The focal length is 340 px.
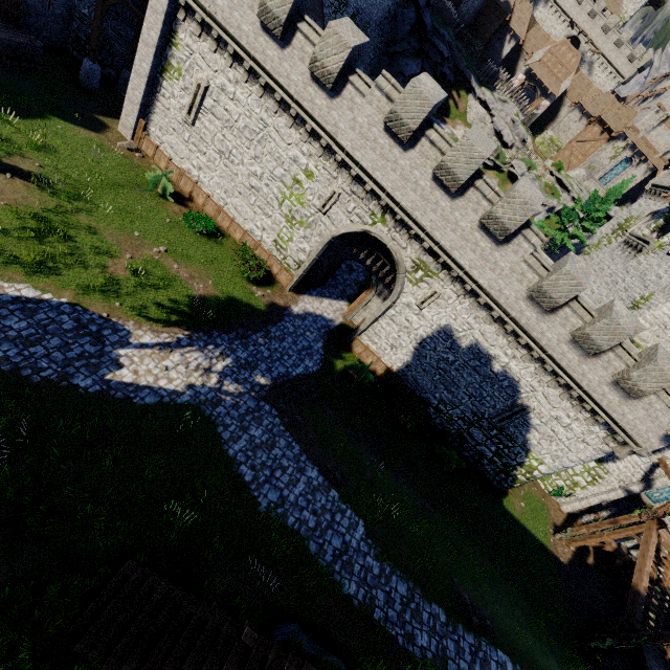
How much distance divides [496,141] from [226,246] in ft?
140

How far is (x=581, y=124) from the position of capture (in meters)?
46.8

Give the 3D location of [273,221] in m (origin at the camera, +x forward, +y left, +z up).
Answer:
(19.36, 3.54, 6.56)

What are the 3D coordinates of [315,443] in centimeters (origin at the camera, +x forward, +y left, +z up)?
(1481, 86, -479)

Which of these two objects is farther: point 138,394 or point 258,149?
point 258,149

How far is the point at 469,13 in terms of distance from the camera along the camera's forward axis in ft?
136

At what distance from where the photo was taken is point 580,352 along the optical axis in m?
16.2

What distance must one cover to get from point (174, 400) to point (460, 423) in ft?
54.8

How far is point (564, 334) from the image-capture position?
1612 centimetres

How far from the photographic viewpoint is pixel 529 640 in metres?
14.4

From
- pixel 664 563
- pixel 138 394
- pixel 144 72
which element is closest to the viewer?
pixel 138 394

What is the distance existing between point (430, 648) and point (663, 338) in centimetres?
2328

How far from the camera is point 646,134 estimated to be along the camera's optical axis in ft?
134

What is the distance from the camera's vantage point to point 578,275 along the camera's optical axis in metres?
14.5

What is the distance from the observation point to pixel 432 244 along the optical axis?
16.4 m

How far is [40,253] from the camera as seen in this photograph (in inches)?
499

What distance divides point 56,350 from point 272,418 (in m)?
8.04

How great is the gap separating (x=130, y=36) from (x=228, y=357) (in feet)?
72.3

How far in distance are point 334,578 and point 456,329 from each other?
13015 millimetres

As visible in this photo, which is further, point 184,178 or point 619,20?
point 619,20

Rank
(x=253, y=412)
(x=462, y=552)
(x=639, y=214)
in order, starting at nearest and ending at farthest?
(x=253, y=412), (x=462, y=552), (x=639, y=214)

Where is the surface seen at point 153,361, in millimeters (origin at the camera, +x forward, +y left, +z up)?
(12961, 7027, -1033)

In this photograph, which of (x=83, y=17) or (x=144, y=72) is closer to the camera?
(x=144, y=72)
